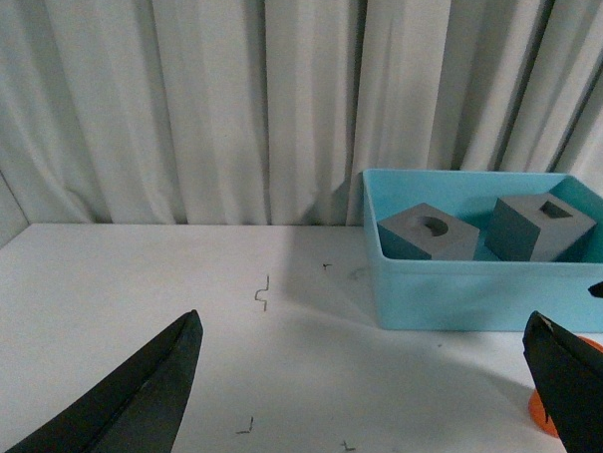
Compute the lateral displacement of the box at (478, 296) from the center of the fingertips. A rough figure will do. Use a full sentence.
Laterally, the box at (478, 296) lies away from the gripper tips by 0.16 meters right.
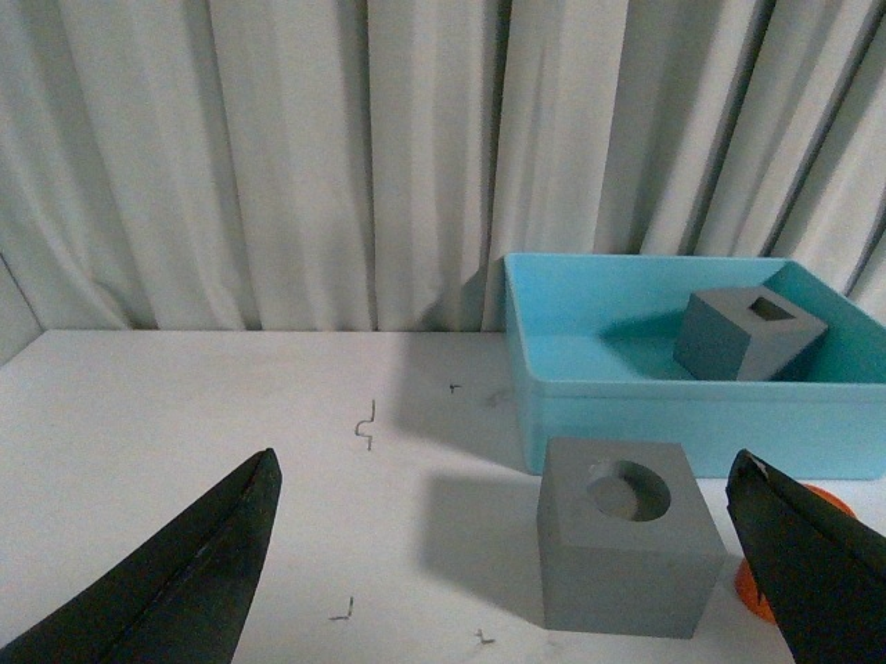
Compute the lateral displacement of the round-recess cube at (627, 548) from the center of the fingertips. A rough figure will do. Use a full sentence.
Laterally, the round-recess cube at (627, 548) lies away from the gripper tips by 0.09 meters right.
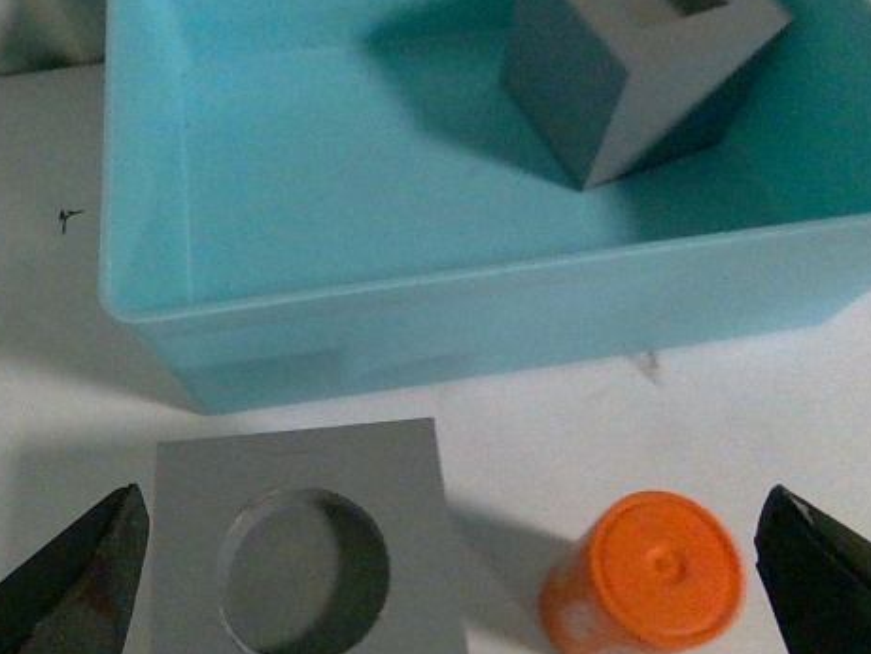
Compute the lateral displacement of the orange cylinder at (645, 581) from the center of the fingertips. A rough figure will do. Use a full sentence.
Laterally, the orange cylinder at (645, 581) lies away from the gripper tips by 0.07 meters right.
